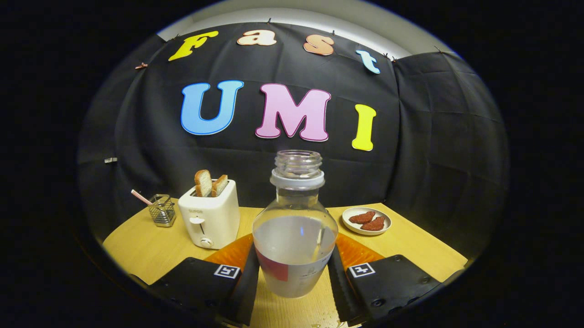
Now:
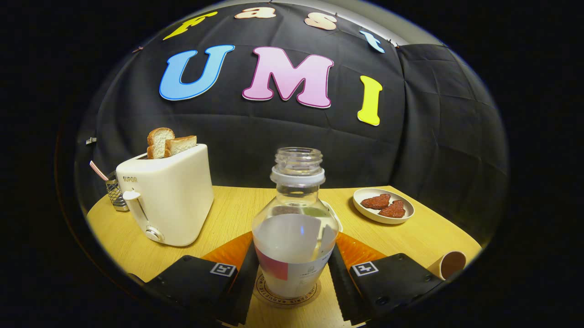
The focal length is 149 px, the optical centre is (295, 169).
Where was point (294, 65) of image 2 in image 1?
[297, 103]
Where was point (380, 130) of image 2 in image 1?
[373, 154]
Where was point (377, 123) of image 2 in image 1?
[370, 148]
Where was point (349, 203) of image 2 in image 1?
[339, 220]
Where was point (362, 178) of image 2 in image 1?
[357, 196]
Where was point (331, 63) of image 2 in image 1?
[328, 96]
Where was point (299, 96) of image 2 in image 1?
[301, 133]
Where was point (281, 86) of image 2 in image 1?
[286, 125]
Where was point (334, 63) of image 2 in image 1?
[331, 96]
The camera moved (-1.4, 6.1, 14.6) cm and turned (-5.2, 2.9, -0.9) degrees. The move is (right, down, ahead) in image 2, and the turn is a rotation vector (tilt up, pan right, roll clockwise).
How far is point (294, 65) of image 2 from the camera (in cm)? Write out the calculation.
In image 1: (297, 103)
Lens distortion: too large to triangulate
Depth ≈ 44.3 cm
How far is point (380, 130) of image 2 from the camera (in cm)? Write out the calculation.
In image 1: (373, 154)
Lens distortion: too large to triangulate
Depth ≈ 66.1 cm
